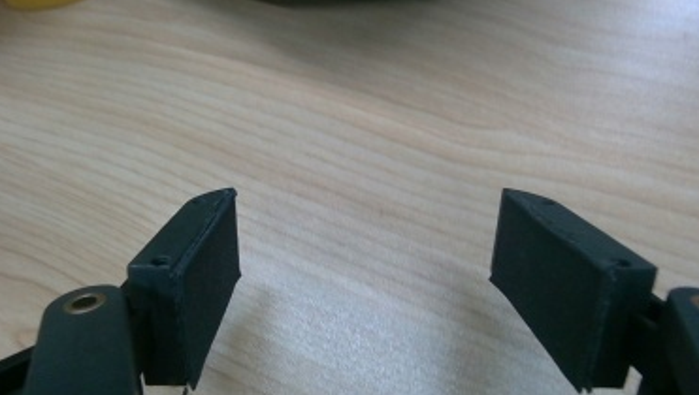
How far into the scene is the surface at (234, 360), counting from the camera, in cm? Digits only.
11.0

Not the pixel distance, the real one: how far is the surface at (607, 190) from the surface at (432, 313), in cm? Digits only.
7.6

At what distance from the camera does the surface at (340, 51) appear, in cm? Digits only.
17.8

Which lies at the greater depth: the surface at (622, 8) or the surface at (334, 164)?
surface at (622, 8)

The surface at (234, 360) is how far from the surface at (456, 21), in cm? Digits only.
17.1

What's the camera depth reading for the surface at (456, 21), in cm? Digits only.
19.1

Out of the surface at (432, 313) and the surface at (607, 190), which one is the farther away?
surface at (607, 190)

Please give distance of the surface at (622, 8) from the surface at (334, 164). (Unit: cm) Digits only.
16.7

